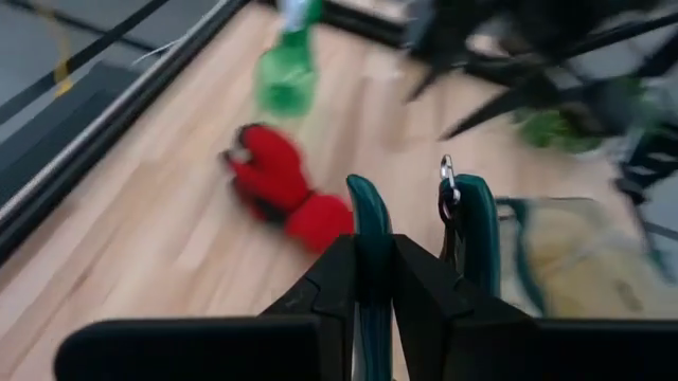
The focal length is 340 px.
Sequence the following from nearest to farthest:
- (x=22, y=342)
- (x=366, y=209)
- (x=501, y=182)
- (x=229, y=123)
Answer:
(x=366, y=209)
(x=22, y=342)
(x=229, y=123)
(x=501, y=182)

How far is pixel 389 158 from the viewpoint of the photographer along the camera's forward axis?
0.498 metres

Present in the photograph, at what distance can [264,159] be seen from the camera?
1.192ft

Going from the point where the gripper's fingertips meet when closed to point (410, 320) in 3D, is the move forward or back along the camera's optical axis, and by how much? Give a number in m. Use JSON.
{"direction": "back", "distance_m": 0.030}

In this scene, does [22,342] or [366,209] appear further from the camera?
[22,342]

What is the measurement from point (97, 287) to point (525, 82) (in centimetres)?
39.3

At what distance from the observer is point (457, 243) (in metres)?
0.110

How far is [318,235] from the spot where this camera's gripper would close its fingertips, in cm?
24.4

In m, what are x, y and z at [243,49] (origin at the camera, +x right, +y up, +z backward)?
(-0.168, 0.246, -0.581)

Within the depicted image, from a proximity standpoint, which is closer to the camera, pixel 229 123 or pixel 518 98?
pixel 518 98

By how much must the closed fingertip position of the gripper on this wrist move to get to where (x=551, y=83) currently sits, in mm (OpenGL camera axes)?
(126, 91, -112)

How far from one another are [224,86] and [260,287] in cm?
32.0

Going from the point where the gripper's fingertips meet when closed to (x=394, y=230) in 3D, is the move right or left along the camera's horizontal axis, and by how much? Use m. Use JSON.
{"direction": "right", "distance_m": 0.055}

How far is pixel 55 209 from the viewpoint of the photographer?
34.7cm

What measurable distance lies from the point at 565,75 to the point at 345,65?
0.443m

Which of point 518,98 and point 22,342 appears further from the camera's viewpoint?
point 22,342

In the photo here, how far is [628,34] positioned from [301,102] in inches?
22.15

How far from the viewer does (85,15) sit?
6.149 feet

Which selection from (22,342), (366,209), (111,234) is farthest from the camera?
(111,234)

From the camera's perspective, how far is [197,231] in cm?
36.8

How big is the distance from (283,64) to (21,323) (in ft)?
1.235

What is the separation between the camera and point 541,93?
0.732 ft

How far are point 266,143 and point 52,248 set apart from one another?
229 mm

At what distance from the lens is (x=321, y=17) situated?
0.682 metres

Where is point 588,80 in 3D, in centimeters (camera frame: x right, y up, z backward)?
(16.1, 7.4, -22.2)

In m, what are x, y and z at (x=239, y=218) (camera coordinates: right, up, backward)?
(-0.115, -0.028, -0.388)

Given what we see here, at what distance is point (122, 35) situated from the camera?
1846mm
